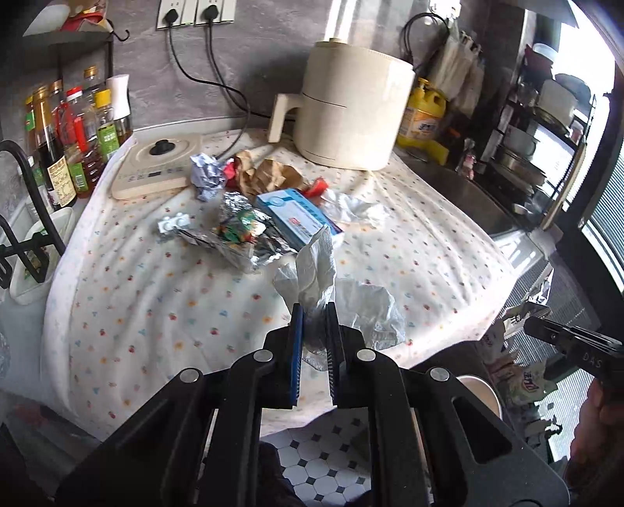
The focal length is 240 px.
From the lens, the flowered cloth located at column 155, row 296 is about 8.3 inches away.
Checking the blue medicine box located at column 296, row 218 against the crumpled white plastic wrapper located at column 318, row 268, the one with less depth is the crumpled white plastic wrapper.
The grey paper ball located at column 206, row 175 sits 12.2 inches from the camera.
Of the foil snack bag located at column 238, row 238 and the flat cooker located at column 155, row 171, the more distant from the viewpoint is the flat cooker.
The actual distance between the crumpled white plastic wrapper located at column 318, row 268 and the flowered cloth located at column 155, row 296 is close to 7.4 inches.
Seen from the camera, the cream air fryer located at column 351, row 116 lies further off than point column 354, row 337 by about 11.4 inches.
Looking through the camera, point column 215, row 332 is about 7.9 inches away.
